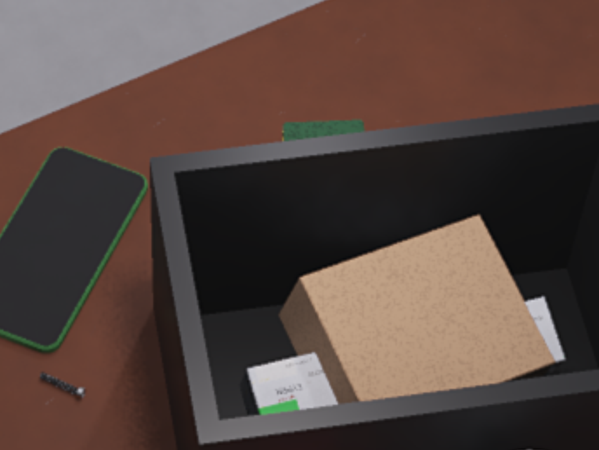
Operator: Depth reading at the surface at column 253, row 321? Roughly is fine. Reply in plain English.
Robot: The depth at the surface at column 253, row 321 is 1.3 metres.
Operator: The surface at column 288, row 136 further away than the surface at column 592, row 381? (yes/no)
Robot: yes
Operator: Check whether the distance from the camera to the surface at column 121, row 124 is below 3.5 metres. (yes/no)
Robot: yes
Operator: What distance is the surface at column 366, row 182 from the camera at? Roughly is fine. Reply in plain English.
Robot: The surface at column 366, row 182 lies at roughly 1.2 metres from the camera.
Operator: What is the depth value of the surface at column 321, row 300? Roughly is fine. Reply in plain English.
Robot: The range from the camera to the surface at column 321, row 300 is 1.2 metres.
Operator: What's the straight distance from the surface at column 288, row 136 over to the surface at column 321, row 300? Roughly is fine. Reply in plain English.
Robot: The distance separating the surface at column 288, row 136 and the surface at column 321, row 300 is roughly 0.2 metres.
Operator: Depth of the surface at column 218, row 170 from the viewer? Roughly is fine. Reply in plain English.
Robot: The camera sees the surface at column 218, row 170 at a depth of 1.2 metres.
